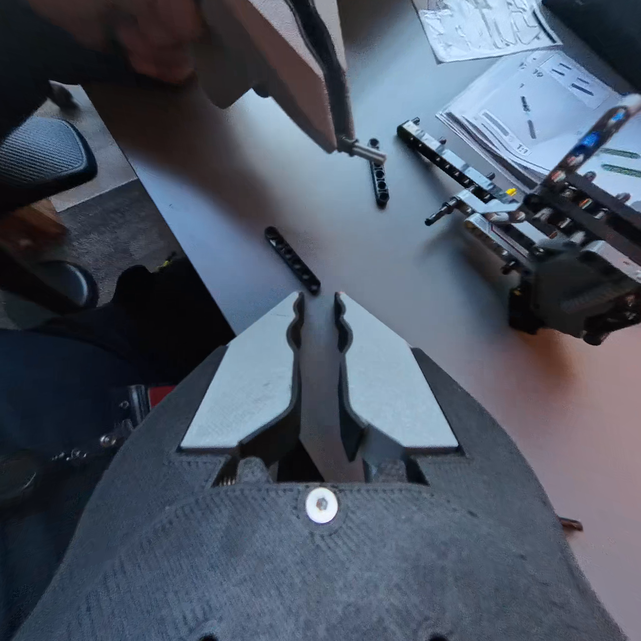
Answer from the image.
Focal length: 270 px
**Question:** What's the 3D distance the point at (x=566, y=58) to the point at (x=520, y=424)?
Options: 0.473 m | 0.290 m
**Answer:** 0.290 m

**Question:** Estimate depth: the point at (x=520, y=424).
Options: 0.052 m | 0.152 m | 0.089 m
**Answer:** 0.152 m

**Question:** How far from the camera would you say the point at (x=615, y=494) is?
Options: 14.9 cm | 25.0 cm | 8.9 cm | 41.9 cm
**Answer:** 14.9 cm

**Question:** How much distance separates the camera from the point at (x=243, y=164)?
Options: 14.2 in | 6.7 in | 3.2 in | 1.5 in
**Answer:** 6.7 in

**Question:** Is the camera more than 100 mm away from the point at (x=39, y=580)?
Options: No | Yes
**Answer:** Yes

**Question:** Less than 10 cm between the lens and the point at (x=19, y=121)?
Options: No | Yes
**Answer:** No

